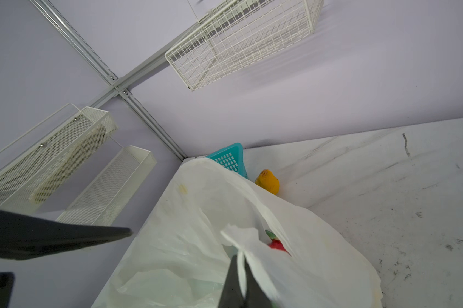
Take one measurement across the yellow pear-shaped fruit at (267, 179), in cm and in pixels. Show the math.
Actual size ≈ 6.7 cm
Edge pixels: (258, 174), (279, 187)
Size in the image = √((279 - 258)² + (187 - 174)²) = 25 px
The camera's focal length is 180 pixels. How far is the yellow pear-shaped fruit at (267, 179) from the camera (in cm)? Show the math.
Depth = focal length · actual size / size in the image = 180 · 6.7 / 25 = 48.2 cm
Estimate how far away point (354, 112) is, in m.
0.490
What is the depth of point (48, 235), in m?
0.103
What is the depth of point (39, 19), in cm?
57.2
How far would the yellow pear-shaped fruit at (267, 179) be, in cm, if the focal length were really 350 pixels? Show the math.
Depth = focal length · actual size / size in the image = 350 · 6.7 / 25 = 93.8 cm
